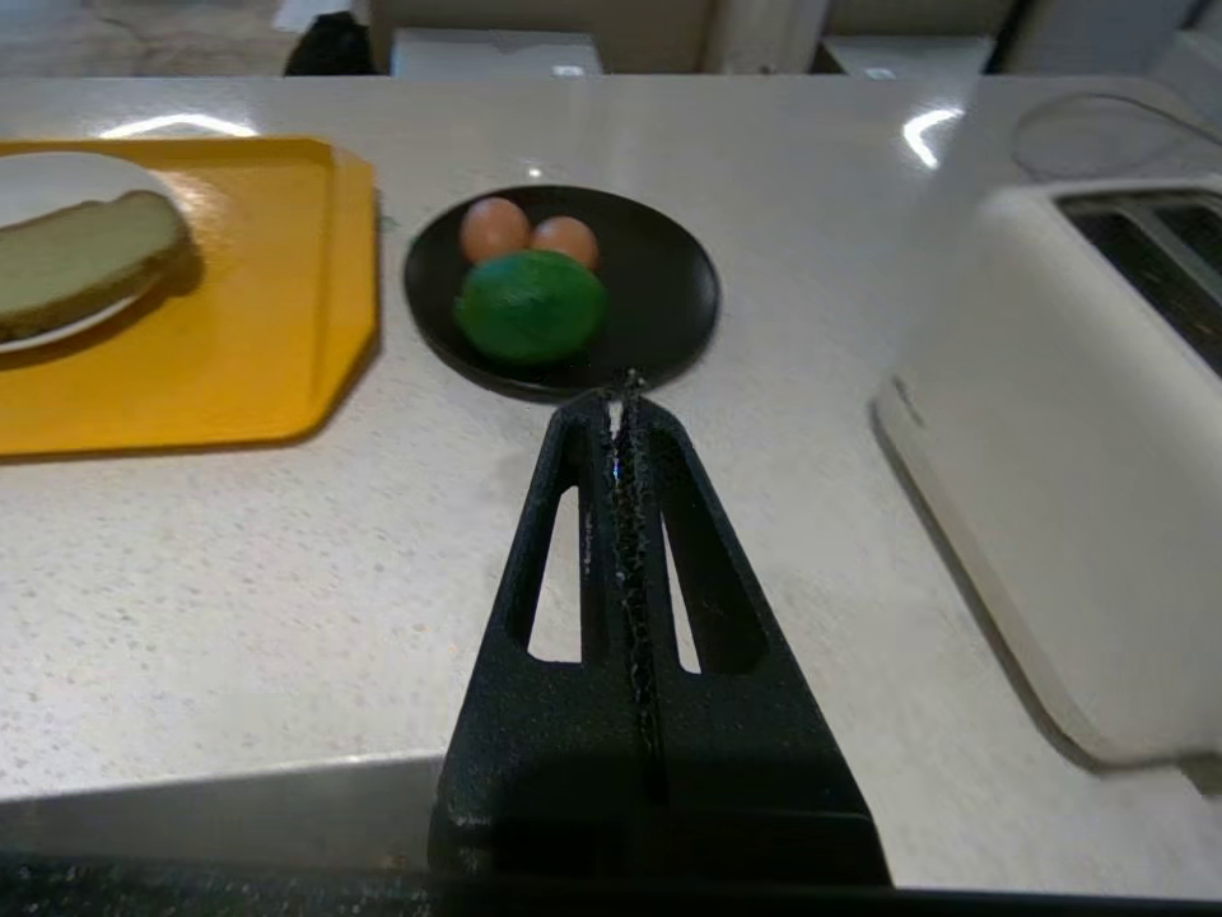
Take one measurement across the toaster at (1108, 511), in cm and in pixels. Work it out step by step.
Actual span: about 25.5 cm
Edge pixels: (1108, 181), (1108, 766)
Apparent span = 766 - 181 = 585 px
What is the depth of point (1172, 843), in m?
0.345
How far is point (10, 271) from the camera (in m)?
0.481
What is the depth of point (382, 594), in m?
0.399
